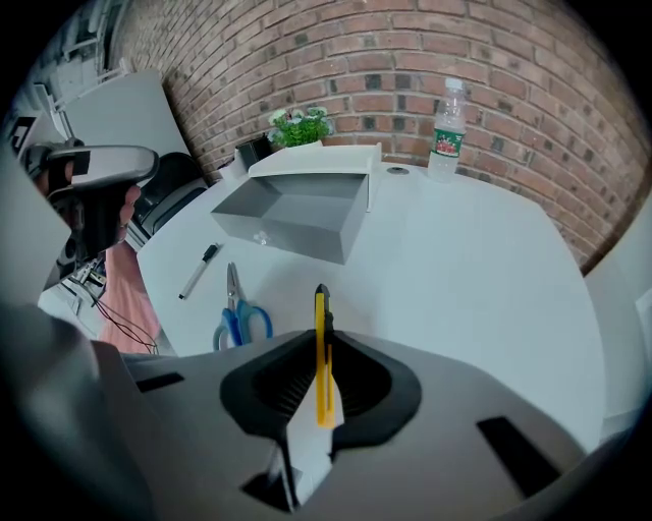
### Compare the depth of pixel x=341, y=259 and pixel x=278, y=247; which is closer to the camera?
Pixel x=341, y=259

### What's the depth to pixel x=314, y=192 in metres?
0.282 m

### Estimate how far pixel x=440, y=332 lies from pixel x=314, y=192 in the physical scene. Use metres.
0.288 m

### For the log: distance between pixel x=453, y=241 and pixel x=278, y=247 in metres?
0.255 m

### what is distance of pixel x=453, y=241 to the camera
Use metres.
0.184 m

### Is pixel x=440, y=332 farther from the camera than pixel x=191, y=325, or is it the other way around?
Pixel x=191, y=325

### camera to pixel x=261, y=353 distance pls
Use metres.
0.067 m

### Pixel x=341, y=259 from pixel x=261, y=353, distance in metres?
0.130 m

